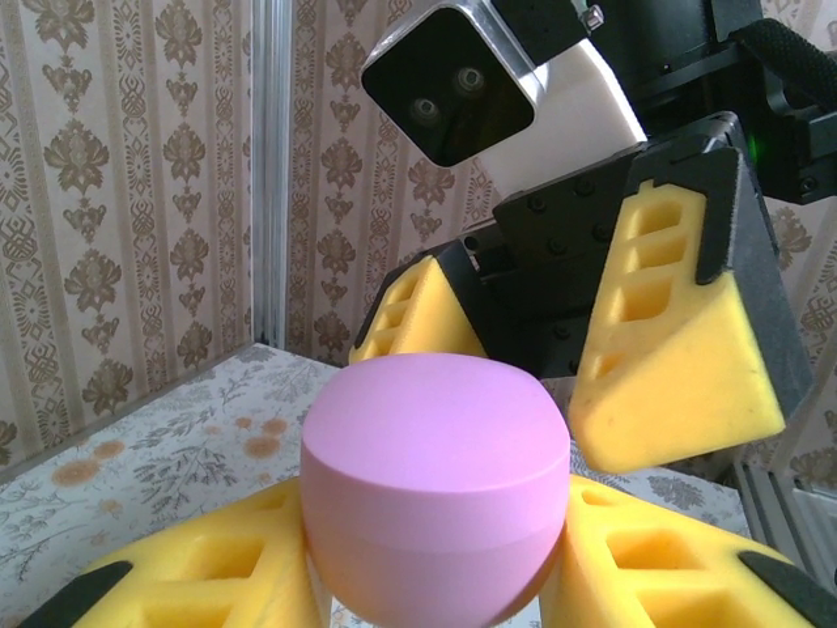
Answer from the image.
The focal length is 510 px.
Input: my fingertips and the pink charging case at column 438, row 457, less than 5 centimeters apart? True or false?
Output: true
